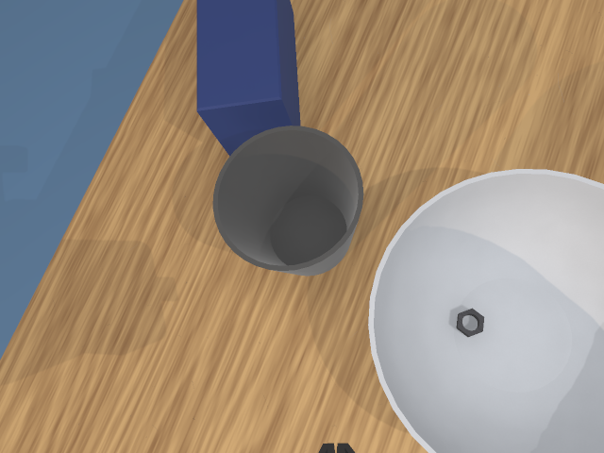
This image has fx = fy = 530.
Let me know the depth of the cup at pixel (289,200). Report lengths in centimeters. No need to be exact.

40 centimeters

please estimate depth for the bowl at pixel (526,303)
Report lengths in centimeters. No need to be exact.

35 centimeters

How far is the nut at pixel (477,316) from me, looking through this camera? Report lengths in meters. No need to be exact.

0.35 meters

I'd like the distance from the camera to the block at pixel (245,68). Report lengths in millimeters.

348 millimeters

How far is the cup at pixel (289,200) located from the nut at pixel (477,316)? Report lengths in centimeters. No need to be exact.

16 centimeters

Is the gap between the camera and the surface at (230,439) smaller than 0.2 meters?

no

